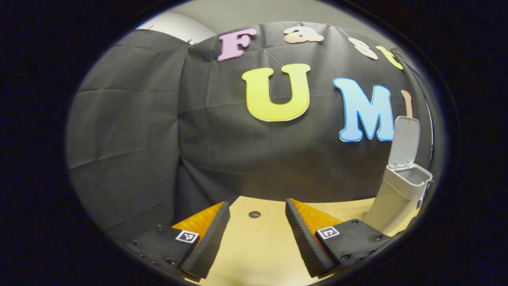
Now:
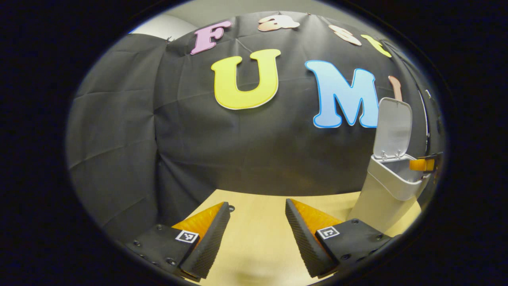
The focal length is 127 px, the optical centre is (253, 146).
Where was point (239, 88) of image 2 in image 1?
[271, 101]
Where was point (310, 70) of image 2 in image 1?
[337, 87]
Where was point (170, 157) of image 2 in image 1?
[194, 163]
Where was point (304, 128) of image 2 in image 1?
[330, 141]
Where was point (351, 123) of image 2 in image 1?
[370, 137]
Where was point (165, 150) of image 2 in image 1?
[188, 155]
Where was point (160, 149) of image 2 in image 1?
[183, 155]
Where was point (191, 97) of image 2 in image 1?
[221, 105]
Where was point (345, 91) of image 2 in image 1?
[366, 107]
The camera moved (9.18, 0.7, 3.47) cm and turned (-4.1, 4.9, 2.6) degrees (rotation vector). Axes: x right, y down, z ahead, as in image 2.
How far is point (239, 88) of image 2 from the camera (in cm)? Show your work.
Same point in image 1: (271, 101)
Lens distortion: too large to triangulate
Depth by eye ≈ 51.9 cm
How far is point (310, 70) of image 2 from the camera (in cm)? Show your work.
Same point in image 1: (337, 87)
Lens distortion: too large to triangulate
Depth by eye ≈ 40.3 cm
